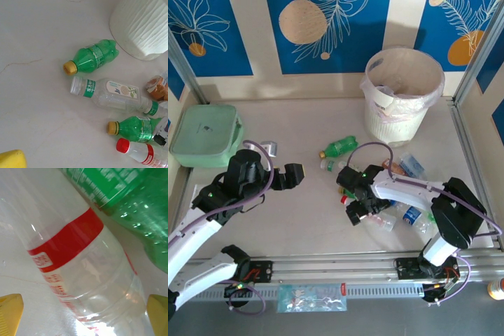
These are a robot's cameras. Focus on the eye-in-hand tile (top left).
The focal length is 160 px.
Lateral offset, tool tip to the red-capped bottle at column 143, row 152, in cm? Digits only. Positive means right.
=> 8.7
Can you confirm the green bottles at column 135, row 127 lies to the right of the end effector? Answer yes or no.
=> yes
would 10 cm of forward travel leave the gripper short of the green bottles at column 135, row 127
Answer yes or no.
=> yes
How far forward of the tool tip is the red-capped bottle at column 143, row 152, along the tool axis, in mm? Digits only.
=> 197
